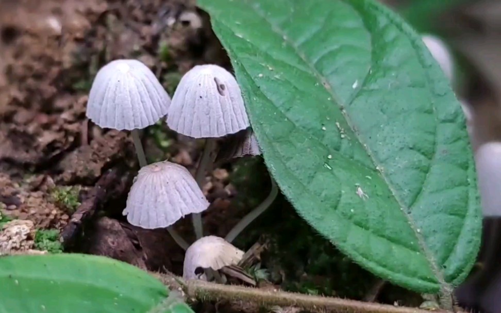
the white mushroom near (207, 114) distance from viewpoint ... 0.130m
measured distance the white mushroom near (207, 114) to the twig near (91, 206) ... 0.024m
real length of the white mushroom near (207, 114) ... 0.025m
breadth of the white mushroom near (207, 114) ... 0.012m
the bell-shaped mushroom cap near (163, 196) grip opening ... 0.011m
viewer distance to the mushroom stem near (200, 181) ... 0.142m
